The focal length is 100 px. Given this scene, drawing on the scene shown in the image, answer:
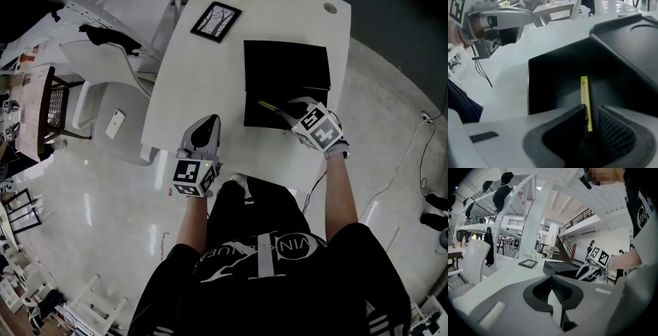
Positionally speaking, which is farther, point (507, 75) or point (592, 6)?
point (592, 6)

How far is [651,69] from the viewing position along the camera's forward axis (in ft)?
0.23

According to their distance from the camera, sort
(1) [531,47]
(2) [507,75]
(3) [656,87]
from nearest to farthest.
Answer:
1. (3) [656,87]
2. (2) [507,75]
3. (1) [531,47]

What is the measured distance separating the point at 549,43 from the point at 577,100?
0.713ft

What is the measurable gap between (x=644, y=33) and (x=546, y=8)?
4.866 feet

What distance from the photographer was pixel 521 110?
197mm

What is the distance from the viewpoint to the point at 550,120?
3.45 inches

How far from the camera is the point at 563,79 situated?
0.20m

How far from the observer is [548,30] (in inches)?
14.86

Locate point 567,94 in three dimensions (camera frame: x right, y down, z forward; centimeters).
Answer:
(2.4, 1.8, 17.8)

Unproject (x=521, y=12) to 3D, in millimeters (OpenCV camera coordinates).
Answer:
(-70, -127, 170)

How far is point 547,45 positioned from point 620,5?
1.22 metres

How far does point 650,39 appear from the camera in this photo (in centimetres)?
8.8

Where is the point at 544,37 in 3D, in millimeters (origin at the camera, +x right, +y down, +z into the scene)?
(-39, -161, 347)

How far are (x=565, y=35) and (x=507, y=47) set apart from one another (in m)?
0.23

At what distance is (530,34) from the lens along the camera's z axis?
0.41 m

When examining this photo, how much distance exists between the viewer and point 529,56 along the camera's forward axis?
0.977 feet

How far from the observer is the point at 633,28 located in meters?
0.11

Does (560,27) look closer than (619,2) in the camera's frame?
Yes

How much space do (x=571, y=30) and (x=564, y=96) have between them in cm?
26.1

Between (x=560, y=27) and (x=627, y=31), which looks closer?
(x=627, y=31)

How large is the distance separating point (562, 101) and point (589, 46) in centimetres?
10.6

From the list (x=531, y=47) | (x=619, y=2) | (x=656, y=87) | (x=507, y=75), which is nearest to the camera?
(x=656, y=87)
